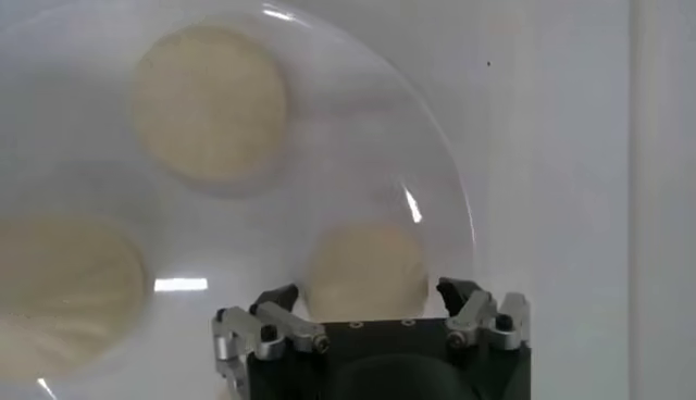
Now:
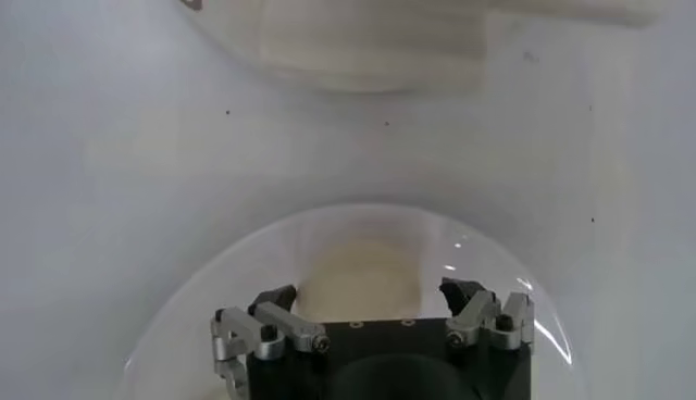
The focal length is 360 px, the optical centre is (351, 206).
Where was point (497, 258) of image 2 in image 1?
[389, 80]
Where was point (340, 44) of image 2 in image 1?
out of view
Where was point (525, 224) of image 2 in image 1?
[425, 58]
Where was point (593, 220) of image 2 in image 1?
[498, 63]
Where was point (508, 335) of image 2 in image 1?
on the gripper
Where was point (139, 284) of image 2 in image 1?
out of view
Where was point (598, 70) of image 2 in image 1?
out of view
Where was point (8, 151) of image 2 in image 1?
out of view
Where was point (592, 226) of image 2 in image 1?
[497, 69]
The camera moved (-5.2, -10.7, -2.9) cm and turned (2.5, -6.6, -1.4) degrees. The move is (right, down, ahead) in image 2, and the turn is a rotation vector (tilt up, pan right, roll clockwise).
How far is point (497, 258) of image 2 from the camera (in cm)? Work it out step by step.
Same point in image 1: (389, 80)
Lens distortion: small
With the camera's turn undone = (389, 80) rotated by (-2.5, 6.6, 1.4) degrees = (434, 97)
Parallax in y = 97 − 258 = -161 px
Pixels from centre = 97 − 206 = -109 px
Depth = (focal length × move down − pixels from centre × move ahead) / parallax = (360 × (-10.7) − (-109) × (-2.9)) / (-161) = (-3852 − 316.1) / (-161) = -4168.1 / (-161) = 25.9 cm
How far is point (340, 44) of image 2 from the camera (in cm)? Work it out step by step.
Same point in image 1: out of view, so can't triangulate
Estimated depth ≈ 25.1 cm
